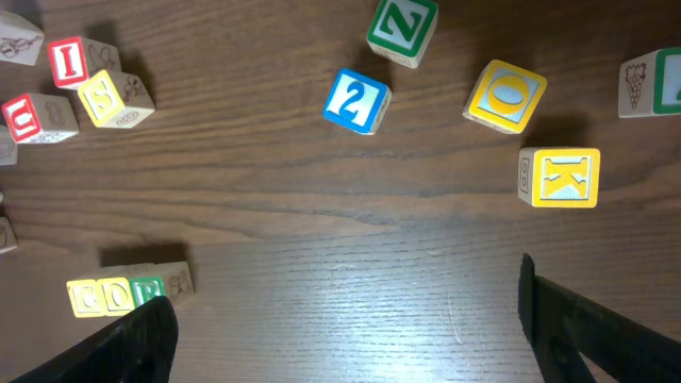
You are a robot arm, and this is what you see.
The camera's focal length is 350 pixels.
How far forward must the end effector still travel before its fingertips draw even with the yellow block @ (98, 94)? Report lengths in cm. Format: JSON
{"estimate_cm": 16.8}
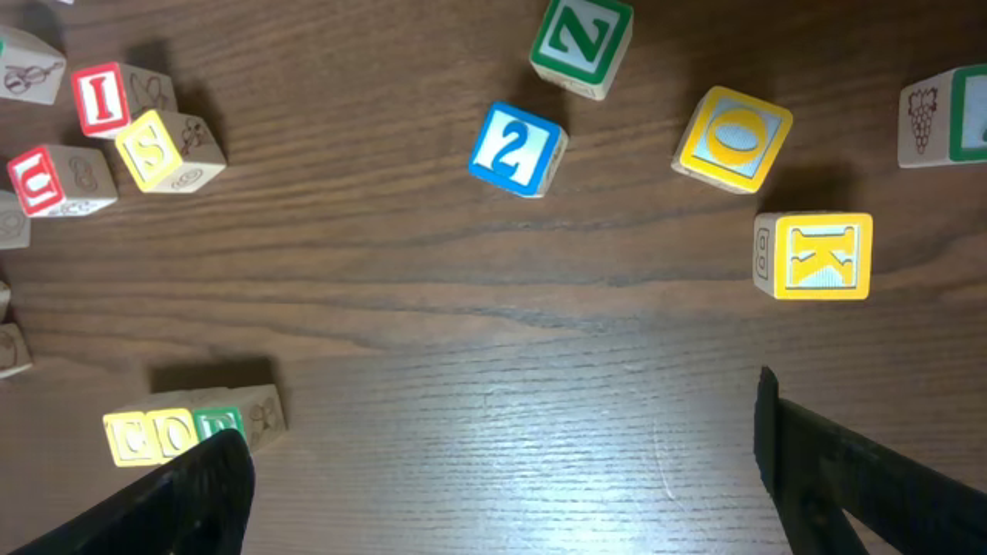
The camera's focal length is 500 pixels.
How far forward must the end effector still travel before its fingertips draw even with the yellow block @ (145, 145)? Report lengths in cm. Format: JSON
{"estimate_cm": 16.7}
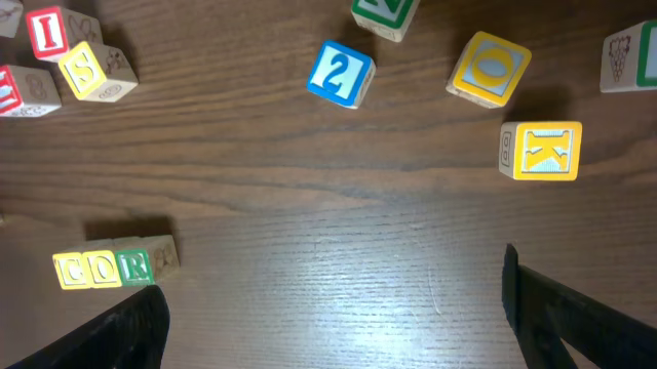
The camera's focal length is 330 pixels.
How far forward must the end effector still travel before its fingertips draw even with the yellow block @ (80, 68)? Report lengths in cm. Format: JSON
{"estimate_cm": 16.4}
